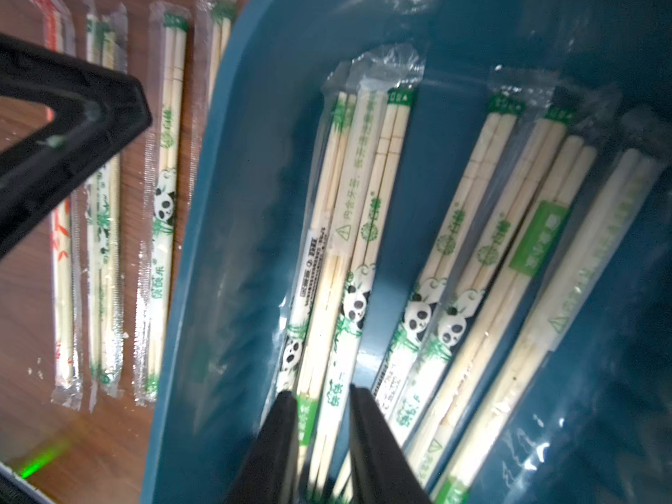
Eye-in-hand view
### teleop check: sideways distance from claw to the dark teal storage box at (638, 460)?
right 0.107 m

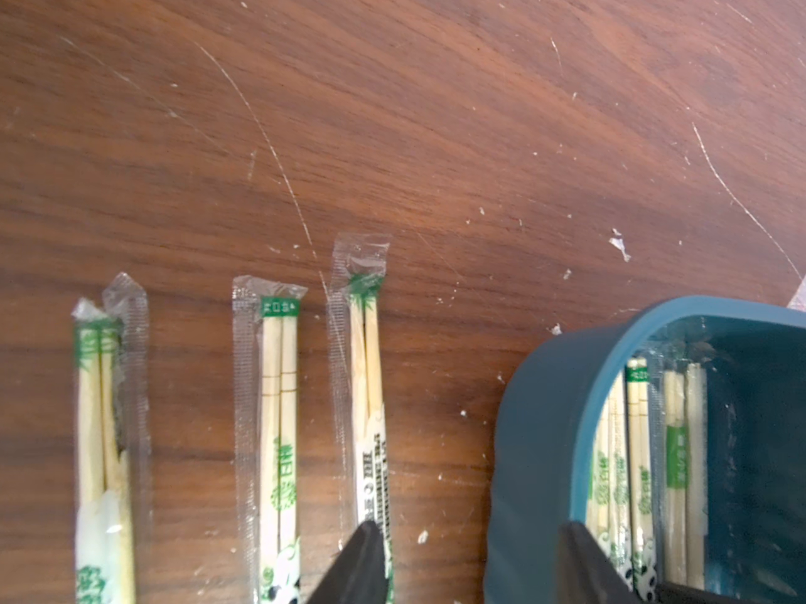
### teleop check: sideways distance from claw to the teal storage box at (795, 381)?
right 0.156 m

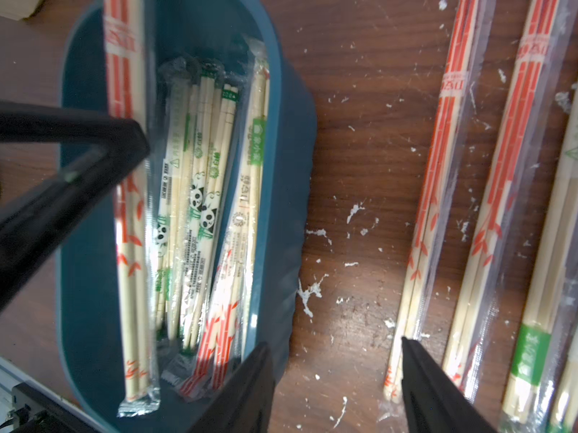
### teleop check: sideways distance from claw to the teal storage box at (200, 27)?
left 0.080 m

